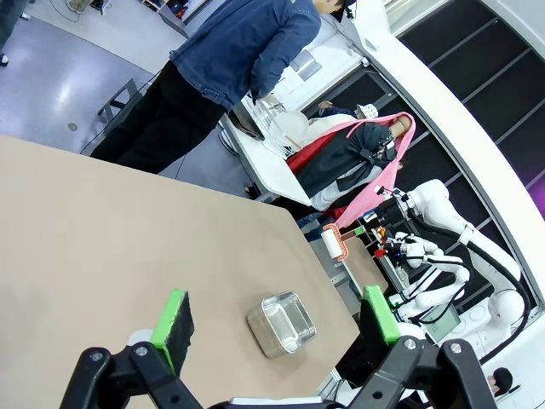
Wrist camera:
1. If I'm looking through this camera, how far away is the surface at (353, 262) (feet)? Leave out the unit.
7.3
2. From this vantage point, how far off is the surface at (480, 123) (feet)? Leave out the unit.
11.2
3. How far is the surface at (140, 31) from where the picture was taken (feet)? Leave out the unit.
10.6
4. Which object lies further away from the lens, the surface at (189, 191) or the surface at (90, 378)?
surface at (189, 191)
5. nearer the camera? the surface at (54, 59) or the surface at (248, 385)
surface at (248, 385)
